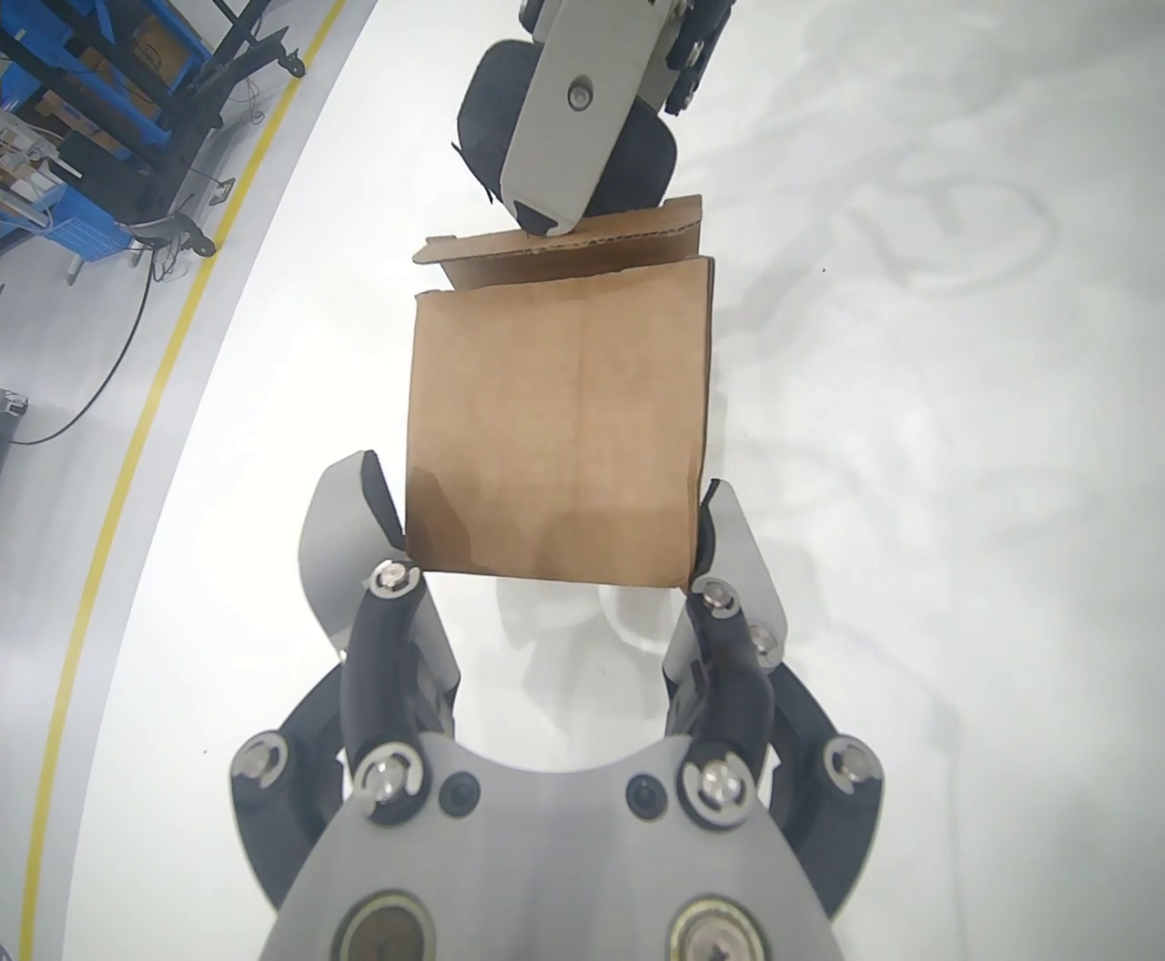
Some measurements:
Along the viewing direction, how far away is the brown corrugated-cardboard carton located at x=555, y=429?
~11.3 cm
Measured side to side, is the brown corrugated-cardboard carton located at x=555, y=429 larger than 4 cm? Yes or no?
yes
